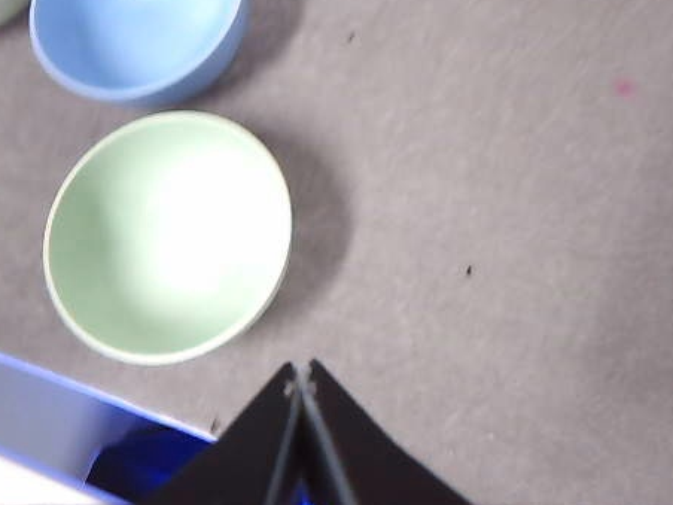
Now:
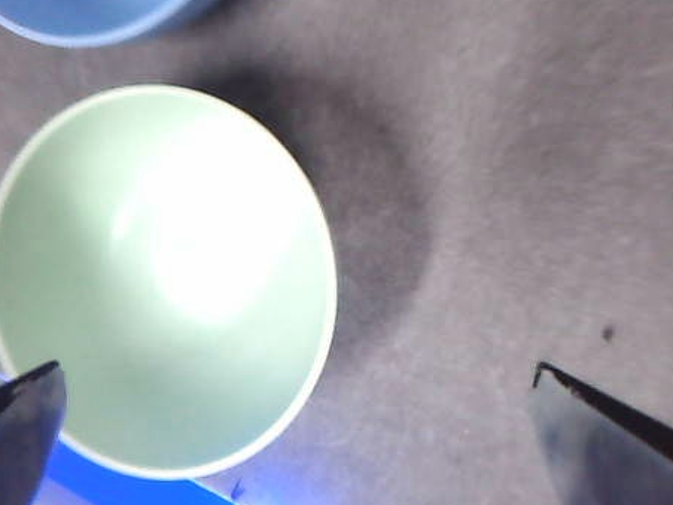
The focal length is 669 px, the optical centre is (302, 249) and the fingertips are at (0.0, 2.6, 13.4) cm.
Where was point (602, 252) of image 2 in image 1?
[459, 220]
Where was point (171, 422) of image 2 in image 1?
[152, 341]
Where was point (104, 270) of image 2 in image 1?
[120, 264]
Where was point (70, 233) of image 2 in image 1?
[100, 233]
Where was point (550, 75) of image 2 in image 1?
[417, 121]
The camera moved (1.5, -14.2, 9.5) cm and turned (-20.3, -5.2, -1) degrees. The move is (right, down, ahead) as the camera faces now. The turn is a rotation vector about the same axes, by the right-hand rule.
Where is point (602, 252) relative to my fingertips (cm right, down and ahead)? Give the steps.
Match in image 1: (459, 220)
Lens distortion: small
With the camera's turn undone = (459, 220) rotated by (20.3, 5.2, 1) degrees = (544, -33)
Disparity in y = -33 - 252 = -285 px
Pixels from centre = -33 - 249 = -282 px
Depth = (focal length * move down - pixels from centre * move ahead) / disparity = (669 * (-14.2) - (-282) * 9.5) / (-285) = (-9499.8 - (-2679)) / (-285) = -6820.8 / (-285) = 23.9 cm
Right of the camera = (x - centre x) * depth / focal length = (602 - 302) * 23.9 / 669 = 10.7 cm
Down from the camera = (y - centre y) * depth / focal length = (252 - 249) * 23.9 / 669 = 0.1 cm
Offset = (right, down, depth) - fingertips = (10.7, 0.1, 23.9) - (0.0, 2.6, 13.4) = (10.7, -2.5, 10.5) cm
Between the fingers? no
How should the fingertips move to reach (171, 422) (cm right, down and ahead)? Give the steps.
Match in image 1: (152, 341)
Lens distortion: small
With the camera's turn undone = (152, 341) rotated by (20.3, 5.2, 1) degrees = (214, 99)
Disparity in y = 99 - 422 = -323 px
Pixels from centre = 99 - 249 = -150 px
Depth = (focal length * move down - pixels from centre * move ahead) / disparity = (669 * (-14.2) - (-150) * 9.5) / (-323) = (-9499.8 - (-1425)) / (-323) = -8074.8 / (-323) = 25.0 cm
Right of the camera = (x - centre x) * depth / focal length = (171 - 302) * 25.0 / 669 = -4.9 cm
Down from the camera = (y - centre y) * depth / focal length = (422 - 249) * 25.0 / 669 = 6.5 cm
Offset = (right, down, depth) - fingertips = (-4.9, 6.5, 25.0) - (0.0, 2.6, 13.4) = (-4.9, 3.9, 11.6) cm
Between the fingers? no
